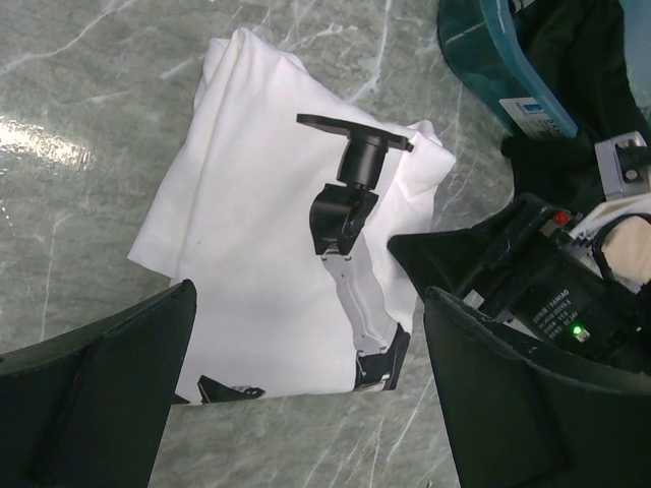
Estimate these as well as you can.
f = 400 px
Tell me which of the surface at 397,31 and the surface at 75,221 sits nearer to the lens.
surface at 75,221

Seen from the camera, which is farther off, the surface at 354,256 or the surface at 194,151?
surface at 354,256

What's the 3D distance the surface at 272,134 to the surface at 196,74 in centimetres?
6.6

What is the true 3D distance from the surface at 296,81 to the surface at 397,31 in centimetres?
14.9

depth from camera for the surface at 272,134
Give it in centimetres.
26.0

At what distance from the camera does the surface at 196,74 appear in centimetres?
26.4

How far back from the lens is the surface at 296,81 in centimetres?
26.3

